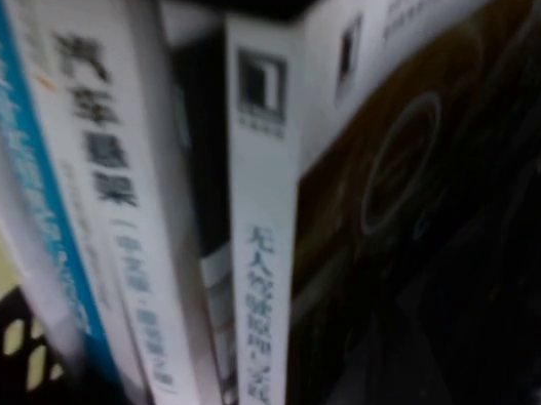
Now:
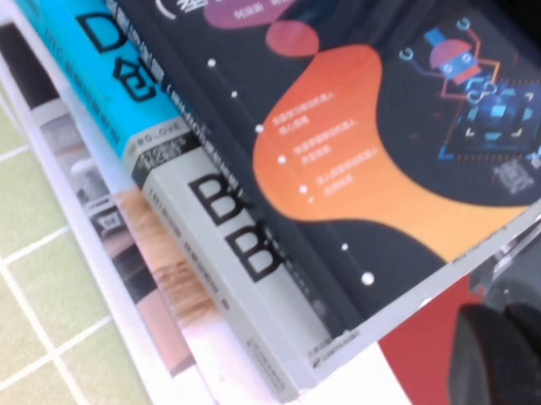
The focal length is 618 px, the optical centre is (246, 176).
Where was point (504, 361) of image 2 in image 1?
on the gripper
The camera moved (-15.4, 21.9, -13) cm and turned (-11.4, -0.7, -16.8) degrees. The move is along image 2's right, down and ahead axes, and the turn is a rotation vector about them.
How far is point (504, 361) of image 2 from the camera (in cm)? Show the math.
Same point in image 1: it moves with the camera, so can't triangulate
Depth by eye: about 9.1 cm
